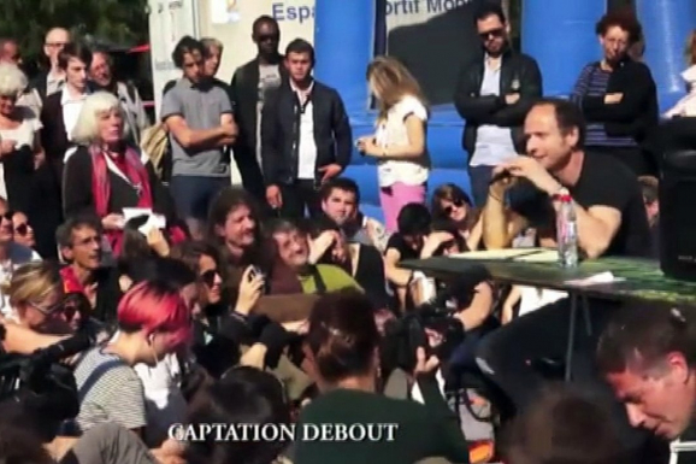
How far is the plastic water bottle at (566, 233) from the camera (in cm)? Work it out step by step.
Opposite edges: (564, 189), (568, 267)
Actual size: about 27.1 cm
Size in the image = sqrt((568 - 564)^2 + (267 - 189)^2) = 78 px
Focal length: about 1850 px
Depth = focal length * actual size / size in the image = 1850 * 27.1 / 78 = 642.8 cm
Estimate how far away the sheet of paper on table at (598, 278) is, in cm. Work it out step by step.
Opposite edges: (566, 283), (622, 277)
Actual size: about 17.8 cm
Size in the image = sqrt((622 - 566)^2 + (283 - 277)^2) = 56 px
Depth = focal length * actual size / size in the image = 1850 * 17.8 / 56 = 588.0 cm
